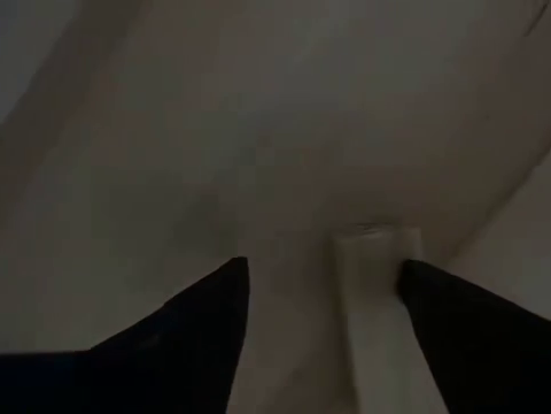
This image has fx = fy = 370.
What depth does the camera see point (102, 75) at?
3.5 inches
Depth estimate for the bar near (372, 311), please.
4.1 inches
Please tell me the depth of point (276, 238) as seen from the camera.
3.9 inches
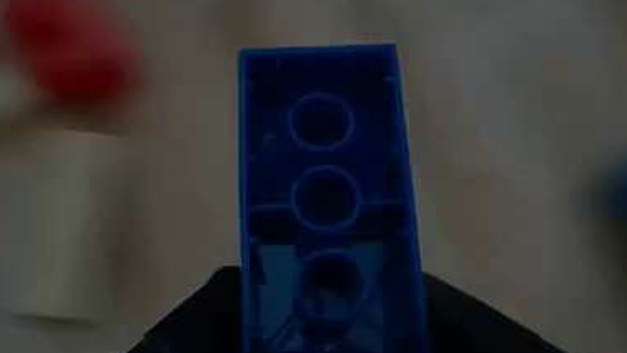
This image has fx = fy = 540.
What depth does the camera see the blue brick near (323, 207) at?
3.8 inches
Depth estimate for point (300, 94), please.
4.1 inches
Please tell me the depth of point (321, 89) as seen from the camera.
4.1 inches
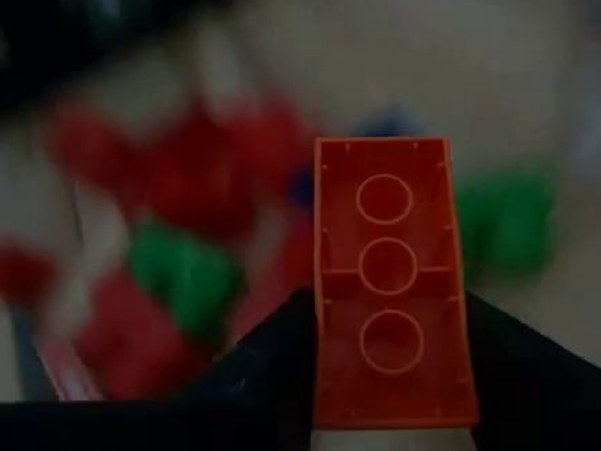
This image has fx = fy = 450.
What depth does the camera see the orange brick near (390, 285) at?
3.7 inches
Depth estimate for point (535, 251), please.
6.7 inches
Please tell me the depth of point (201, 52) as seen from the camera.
14.7 inches
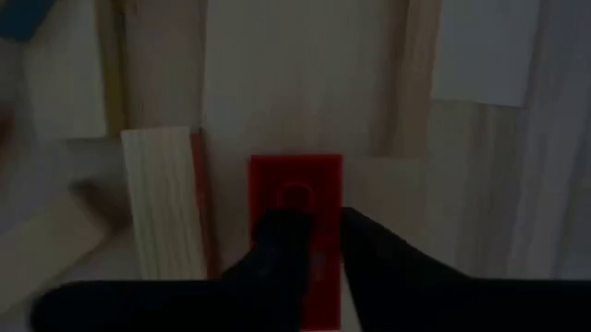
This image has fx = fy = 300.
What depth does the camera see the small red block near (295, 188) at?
3.9 inches
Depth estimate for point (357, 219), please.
3.6 inches
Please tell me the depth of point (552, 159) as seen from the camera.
5.0 inches
